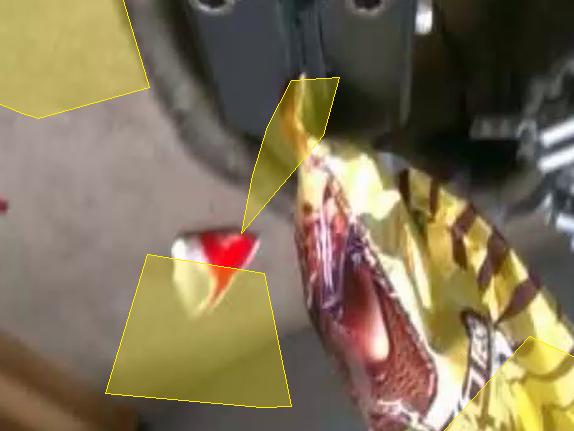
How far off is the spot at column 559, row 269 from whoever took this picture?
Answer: Approx. 96.0 centimeters
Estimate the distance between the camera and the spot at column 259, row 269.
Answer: Approx. 104.8 centimeters
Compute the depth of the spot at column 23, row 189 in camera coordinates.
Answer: Approx. 94.5 centimeters
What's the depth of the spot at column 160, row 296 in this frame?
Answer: Approx. 110.6 centimeters
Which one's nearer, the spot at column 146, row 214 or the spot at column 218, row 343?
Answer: The spot at column 146, row 214
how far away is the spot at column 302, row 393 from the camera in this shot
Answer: Approx. 109.9 centimeters
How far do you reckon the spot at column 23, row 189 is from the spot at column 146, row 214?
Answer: Approx. 17.0 centimeters
